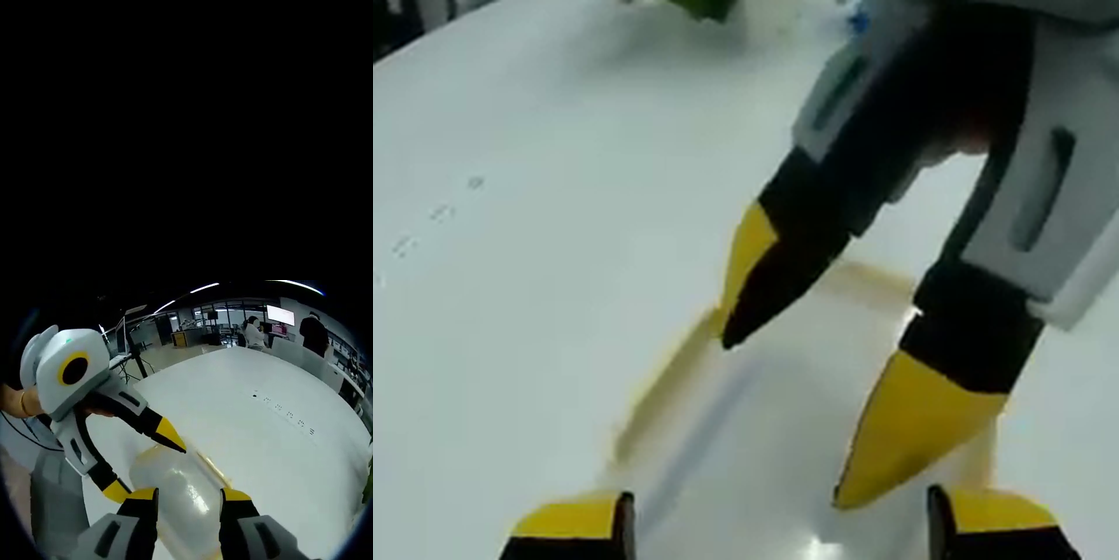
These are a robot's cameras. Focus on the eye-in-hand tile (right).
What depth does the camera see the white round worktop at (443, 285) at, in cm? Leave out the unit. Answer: 29.1
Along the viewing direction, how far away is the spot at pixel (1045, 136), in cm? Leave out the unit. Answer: 8.0
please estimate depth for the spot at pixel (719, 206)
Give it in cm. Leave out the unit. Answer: 34.0
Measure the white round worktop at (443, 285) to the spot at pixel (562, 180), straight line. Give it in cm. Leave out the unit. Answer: 12.5
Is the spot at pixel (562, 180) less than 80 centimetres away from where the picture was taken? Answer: Yes.
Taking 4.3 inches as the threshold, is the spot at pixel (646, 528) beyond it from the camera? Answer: Yes.
